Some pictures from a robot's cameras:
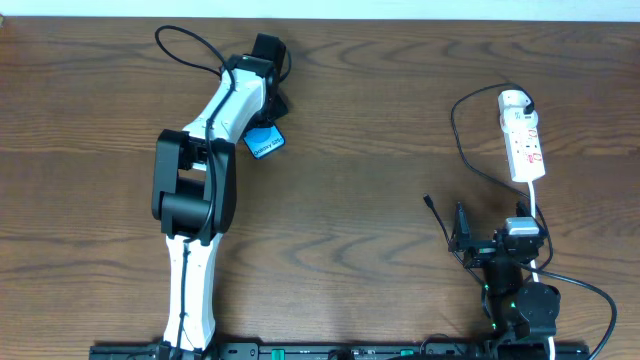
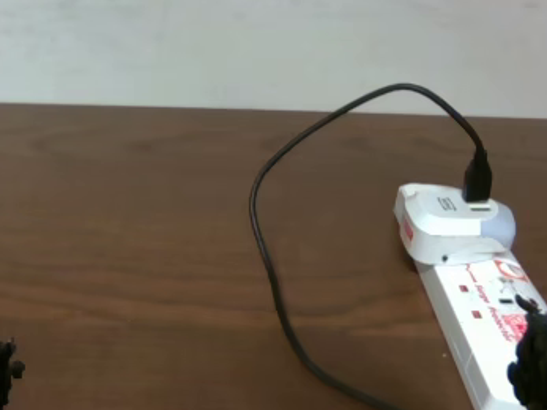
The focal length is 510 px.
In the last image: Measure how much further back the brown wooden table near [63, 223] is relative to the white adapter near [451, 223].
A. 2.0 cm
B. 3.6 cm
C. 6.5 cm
C
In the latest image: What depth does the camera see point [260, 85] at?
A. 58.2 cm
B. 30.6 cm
A
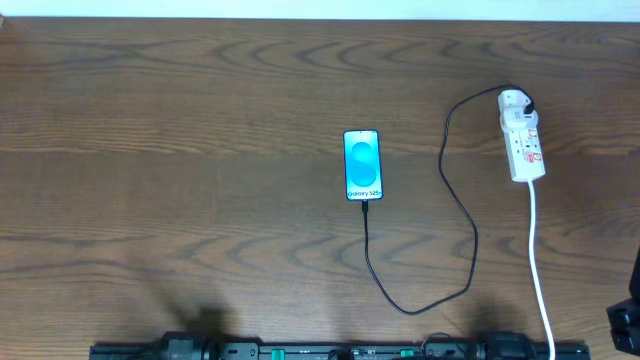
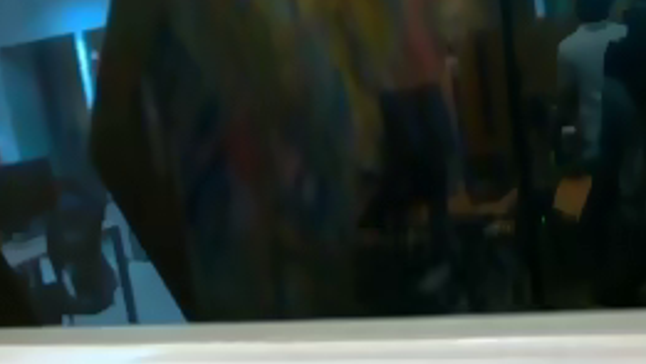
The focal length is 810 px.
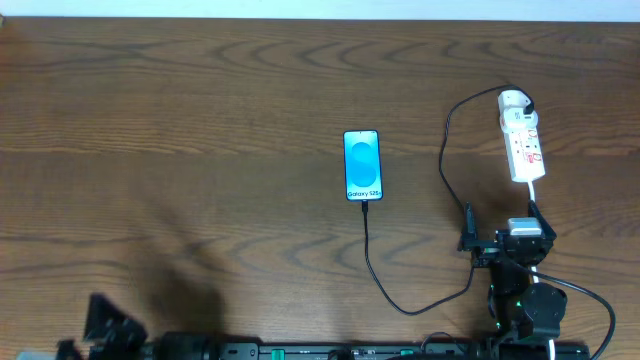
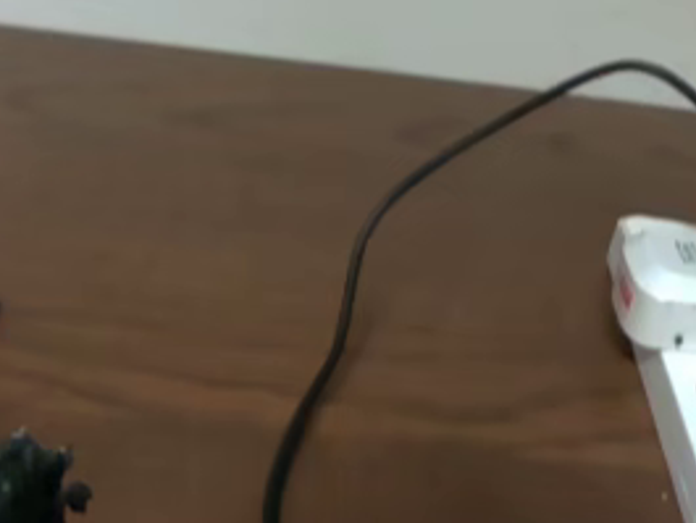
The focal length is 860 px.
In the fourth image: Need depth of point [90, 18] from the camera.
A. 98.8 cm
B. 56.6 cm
A
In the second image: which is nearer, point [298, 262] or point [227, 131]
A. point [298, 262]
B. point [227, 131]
A
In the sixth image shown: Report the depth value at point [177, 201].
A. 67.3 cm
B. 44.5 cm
B
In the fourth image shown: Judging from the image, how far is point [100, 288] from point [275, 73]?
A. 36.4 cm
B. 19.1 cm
A
